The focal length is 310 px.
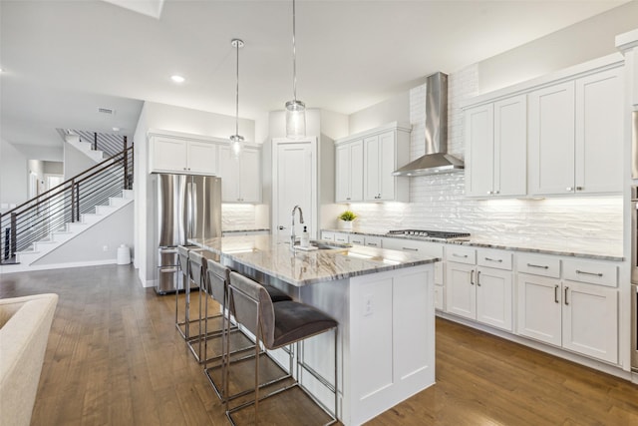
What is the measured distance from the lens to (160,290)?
184 inches

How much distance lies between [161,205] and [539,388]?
193 inches

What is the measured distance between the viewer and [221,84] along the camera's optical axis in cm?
447

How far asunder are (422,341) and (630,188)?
1886 millimetres

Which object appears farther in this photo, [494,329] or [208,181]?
[208,181]

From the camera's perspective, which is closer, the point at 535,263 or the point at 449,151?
the point at 535,263

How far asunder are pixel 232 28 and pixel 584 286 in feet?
12.8

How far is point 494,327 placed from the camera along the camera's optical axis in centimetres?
305

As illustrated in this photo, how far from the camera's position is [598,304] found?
7.80 ft

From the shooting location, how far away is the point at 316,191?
5363 mm

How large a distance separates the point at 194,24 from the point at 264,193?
3.27 m

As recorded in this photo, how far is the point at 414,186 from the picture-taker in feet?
15.2

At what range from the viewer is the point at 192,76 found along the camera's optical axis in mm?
4191

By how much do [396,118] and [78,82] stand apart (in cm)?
470

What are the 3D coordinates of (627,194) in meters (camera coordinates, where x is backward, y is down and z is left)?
(-2.26, -0.14, -2.27)

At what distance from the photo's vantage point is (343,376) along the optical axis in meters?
1.84

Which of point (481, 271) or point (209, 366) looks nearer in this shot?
point (209, 366)

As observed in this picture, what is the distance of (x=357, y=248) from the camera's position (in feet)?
8.84

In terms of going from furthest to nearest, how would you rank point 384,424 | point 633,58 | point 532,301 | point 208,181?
1. point 208,181
2. point 532,301
3. point 633,58
4. point 384,424

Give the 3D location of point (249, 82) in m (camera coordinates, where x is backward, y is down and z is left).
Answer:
(-4.42, -1.88, 1.00)

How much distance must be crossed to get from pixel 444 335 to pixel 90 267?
735 centimetres

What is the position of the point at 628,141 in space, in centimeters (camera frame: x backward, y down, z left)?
(-228, -53, -229)

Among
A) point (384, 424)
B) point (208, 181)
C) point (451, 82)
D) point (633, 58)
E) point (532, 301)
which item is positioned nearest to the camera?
point (384, 424)
